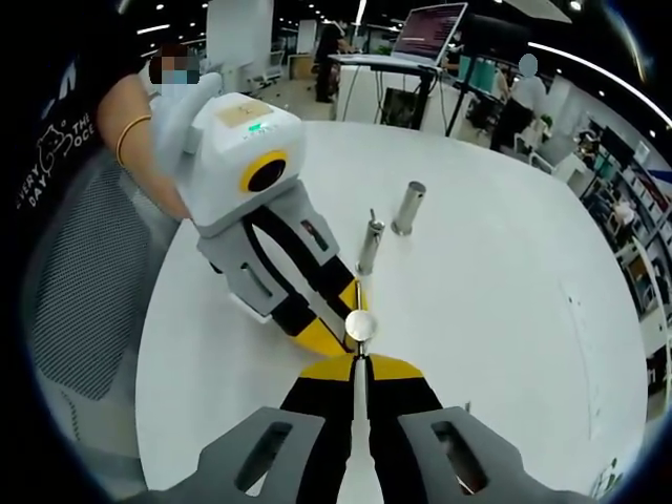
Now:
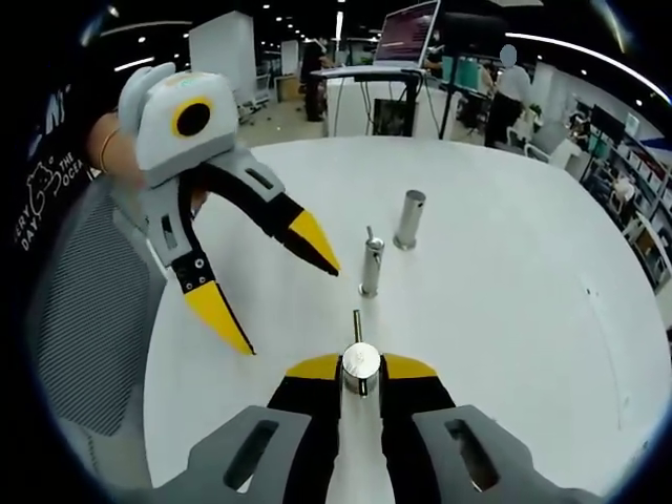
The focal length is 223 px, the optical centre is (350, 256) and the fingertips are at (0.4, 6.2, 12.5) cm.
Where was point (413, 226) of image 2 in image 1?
[411, 214]
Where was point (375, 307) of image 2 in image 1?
[369, 283]
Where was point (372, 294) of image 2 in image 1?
[367, 272]
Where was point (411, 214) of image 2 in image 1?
[411, 203]
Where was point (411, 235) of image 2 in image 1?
[408, 222]
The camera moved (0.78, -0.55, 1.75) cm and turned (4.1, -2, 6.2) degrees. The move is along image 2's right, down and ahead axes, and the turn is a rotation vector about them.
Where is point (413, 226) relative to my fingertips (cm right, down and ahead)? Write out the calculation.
Same point in image 1: (411, 214)
Lens distortion: small
Without the rotation = (411, 214) rotated by (-4.1, 2, -6.2) degrees = (415, 223)
Shift in y = 223 - 226 = -3 px, too small to triangulate
Depth by eye ≈ 21.7 cm
Right of the camera ≈ 6.3 cm
Down from the camera ≈ -3.0 cm
Offset = (right, down, depth) - fingertips = (6.3, -3.0, 21.7) - (0.4, 6.2, 12.5) = (5.9, -9.2, 9.2) cm
Between the fingers? no
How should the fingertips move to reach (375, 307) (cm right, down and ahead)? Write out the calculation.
Same point in image 1: (369, 283)
Lens distortion: small
Without the rotation = (369, 283) rotated by (-4.1, 2, -6.2) degrees = (381, 297)
Shift in y = 297 - 307 = -10 px
Pixels from centre = 297 - 256 = 41 px
Depth = (focal length × move down - pixels from centre × move ahead) / shift = (223 × (-0.55) - 41 × 1.75) / (-10) = (-122.65 - 71.75) / (-10) = -194.4 / (-10) = 19.4 cm
Right of the camera ≈ 2.3 cm
Down from the camera ≈ 4.6 cm
Offset = (right, down, depth) - fingertips = (2.3, 4.6, 19.4) - (0.4, 6.2, 12.5) = (1.9, -1.6, 6.9) cm
Between the fingers? no
